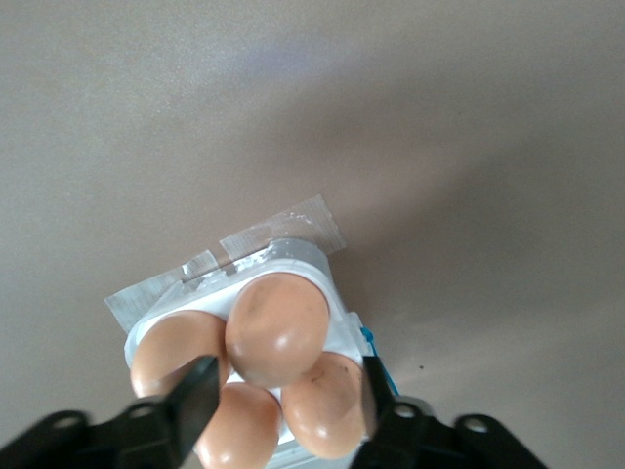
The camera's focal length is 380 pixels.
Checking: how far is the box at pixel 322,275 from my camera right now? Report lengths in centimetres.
Roughly 17 centimetres.

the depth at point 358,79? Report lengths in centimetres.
Approximately 17 centimetres.

